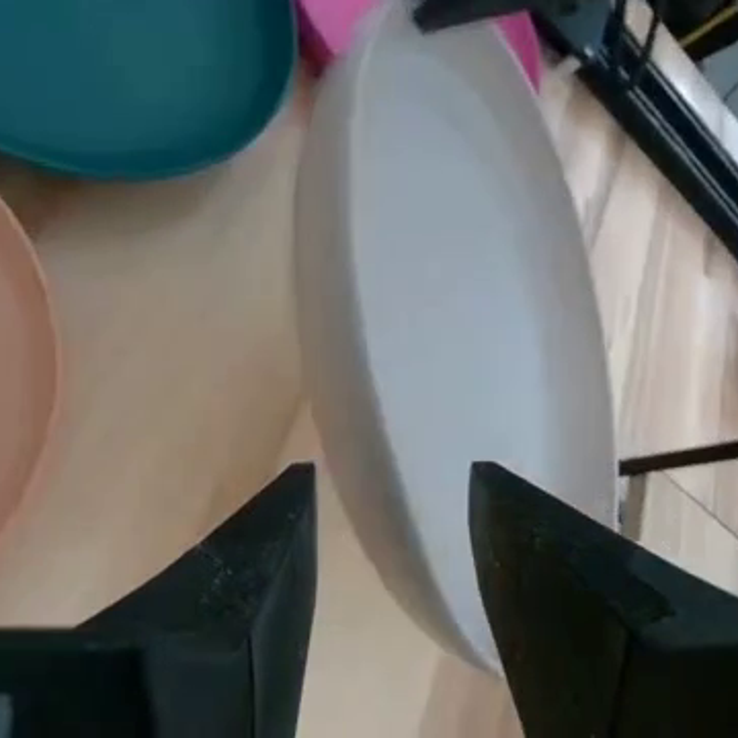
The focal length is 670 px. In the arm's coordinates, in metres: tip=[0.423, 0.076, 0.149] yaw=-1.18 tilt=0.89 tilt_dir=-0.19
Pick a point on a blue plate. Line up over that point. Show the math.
Blue plate: at (111, 89)
Going straight down, the gripper lands at: (110, 551)
Error right in the image ≈ -0.026 m
Error up in the image ≈ 0.183 m
Image right, in the arm's axes = (cos(yaw), sin(yaw)) = (cos(-1.18), sin(-1.18)) = (0.381, -0.925)
Image up, in the arm's axes = (-sin(yaw), cos(yaw)) = (0.925, 0.381)
Move = error right × image right + error up × image up = -0.026 × (0.381, -0.925) + 0.183 × (0.925, 0.381) = (0.159, 0.094) m
Target = tip + move = (0.423, 0.076) + (0.159, 0.094) = (0.582, 0.170) m
Distance to move = √(0.159² + 0.094²) = 0.185 m
Lined up already (within 0.02 m)? 0.185 ≥ 0.02, so no
